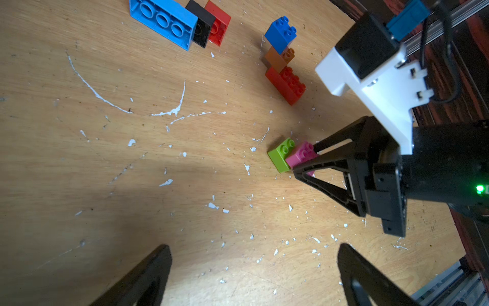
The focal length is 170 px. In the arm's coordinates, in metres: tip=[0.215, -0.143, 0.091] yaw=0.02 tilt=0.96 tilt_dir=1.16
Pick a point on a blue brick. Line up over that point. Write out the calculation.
Blue brick: pixel (163, 15)
Going straight down, the gripper lands at: (204, 241)
Offset right in the image ~ -0.073 m
Offset up in the image ~ 0.209 m
Image right, in the arm's axes = (cos(yaw), sin(yaw)) = (cos(0.02), sin(0.02)) = (1.000, 0.020)
Image up, in the arm's axes = (-sin(yaw), cos(yaw)) = (-0.020, 1.000)
Move = offset right * image right + offset up * image up = -0.073 * (1.000, 0.020) + 0.209 * (-0.020, 1.000) = (-0.077, 0.208) m
New position = tip + move = (0.215, -0.143) + (-0.077, 0.208) = (0.138, 0.065) m
Distance to move = sqrt((-0.077)**2 + 0.208**2) = 0.222 m
Lined up before moving (within 0.02 m)? 0.222 >= 0.02, so no
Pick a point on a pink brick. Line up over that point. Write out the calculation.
Pink brick: pixel (303, 153)
Going straight down, the gripper lands at: (204, 241)
Offset right in the image ~ 0.093 m
Offset up in the image ~ 0.086 m
Image right, in the arm's axes = (cos(yaw), sin(yaw)) = (cos(0.02), sin(0.02)) = (1.000, 0.020)
Image up, in the arm's axes = (-sin(yaw), cos(yaw)) = (-0.020, 1.000)
Move = offset right * image right + offset up * image up = 0.093 * (1.000, 0.020) + 0.086 * (-0.020, 1.000) = (0.091, 0.088) m
New position = tip + move = (0.215, -0.143) + (0.091, 0.088) = (0.306, -0.055) m
Distance to move = sqrt(0.091**2 + 0.088**2) = 0.127 m
Lined up before moving (within 0.02 m)? 0.127 >= 0.02, so no
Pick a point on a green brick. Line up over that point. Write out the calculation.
Green brick: pixel (281, 152)
Going straight down, the gripper lands at: (204, 241)
Offset right in the image ~ 0.080 m
Offset up in the image ~ 0.093 m
Image right, in the arm's axes = (cos(yaw), sin(yaw)) = (cos(0.02), sin(0.02)) = (1.000, 0.020)
Image up, in the arm's axes = (-sin(yaw), cos(yaw)) = (-0.020, 1.000)
Move = offset right * image right + offset up * image up = 0.080 * (1.000, 0.020) + 0.093 * (-0.020, 1.000) = (0.078, 0.095) m
New position = tip + move = (0.215, -0.143) + (0.078, 0.095) = (0.293, -0.048) m
Distance to move = sqrt(0.078**2 + 0.095**2) = 0.123 m
Lined up before moving (within 0.02 m)? 0.123 >= 0.02, so no
